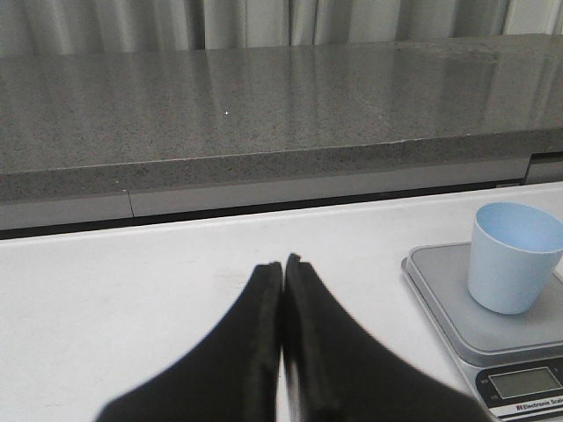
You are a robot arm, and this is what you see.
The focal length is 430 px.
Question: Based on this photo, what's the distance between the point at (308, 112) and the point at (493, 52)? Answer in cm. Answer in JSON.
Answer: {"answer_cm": 62.6}

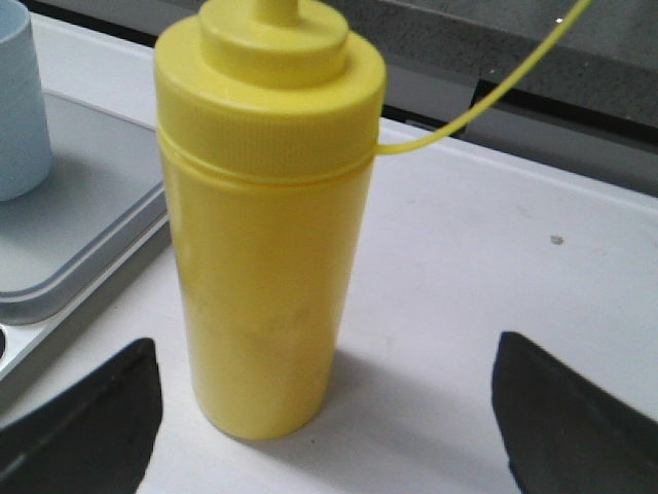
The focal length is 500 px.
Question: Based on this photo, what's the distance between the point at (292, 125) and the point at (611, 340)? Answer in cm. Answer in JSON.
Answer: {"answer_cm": 25.1}

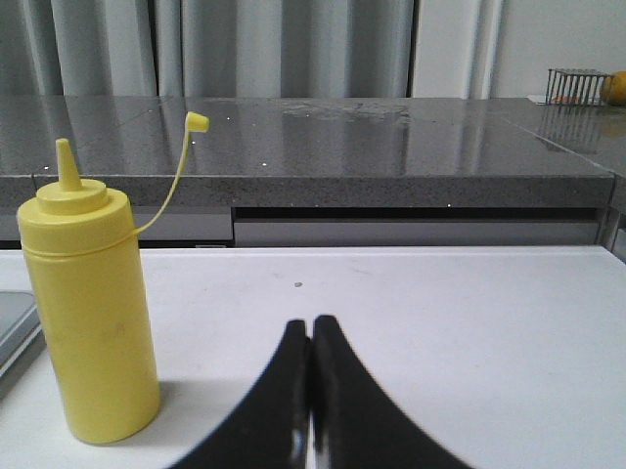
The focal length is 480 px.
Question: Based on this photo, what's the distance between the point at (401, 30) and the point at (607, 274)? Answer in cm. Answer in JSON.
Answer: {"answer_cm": 72.9}

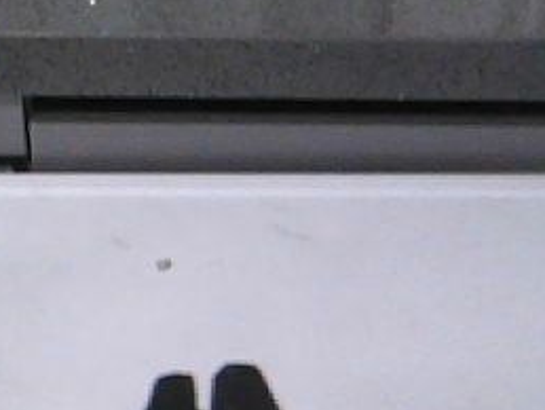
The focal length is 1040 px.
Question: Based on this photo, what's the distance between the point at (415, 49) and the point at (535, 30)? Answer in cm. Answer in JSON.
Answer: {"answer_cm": 7.1}

